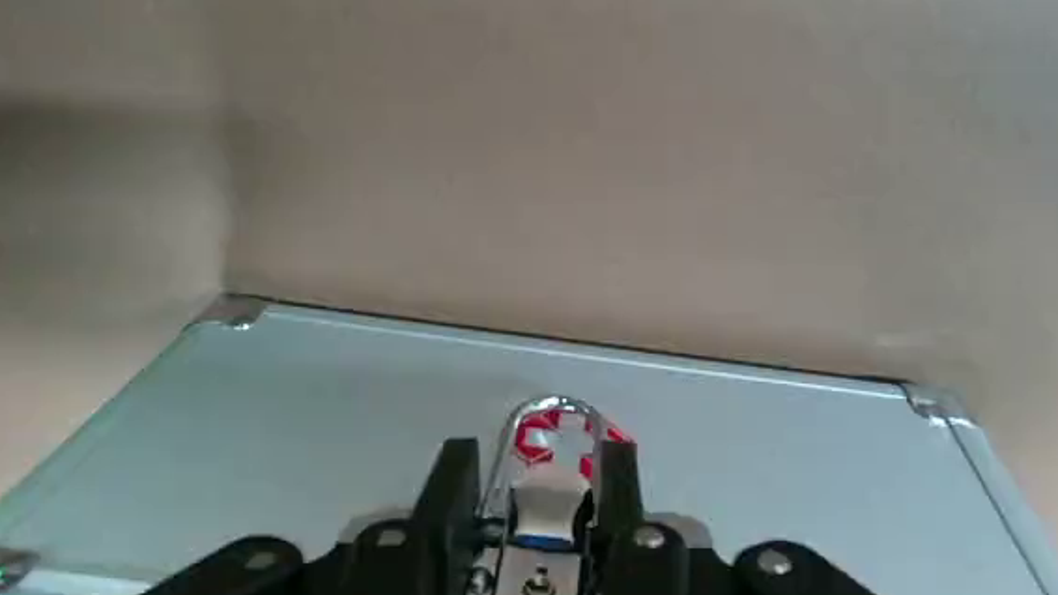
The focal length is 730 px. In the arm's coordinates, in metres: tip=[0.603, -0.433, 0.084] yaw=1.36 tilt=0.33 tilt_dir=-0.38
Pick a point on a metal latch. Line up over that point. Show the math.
Metal latch: pixel (544, 560)
Spot straight below the gripper: (542, 479)
Gap right in the image: about 0.003 m
Gap up in the image: about -0.003 m
Image right, in the arm's axes = (cos(yaw), sin(yaw)) = (cos(1.36), sin(1.36)) = (0.209, 0.978)
Image up, in the arm's axes = (-sin(yaw), cos(yaw)) = (-0.978, 0.209)
Move = gap right * image right + gap up * image up = 0.003 * (0.209, 0.978) + (-0.003) * (-0.978, 0.209) = (0.004, 0.002) m
Target = tip + move = (0.603, -0.433) + (0.004, 0.002) = (0.607, -0.431) m
Distance to move = sqrt(0.004^2 + 0.002^2) = 0.004 m
Already lined up (within 0.02 m)? 0.004 < 0.02, so yes
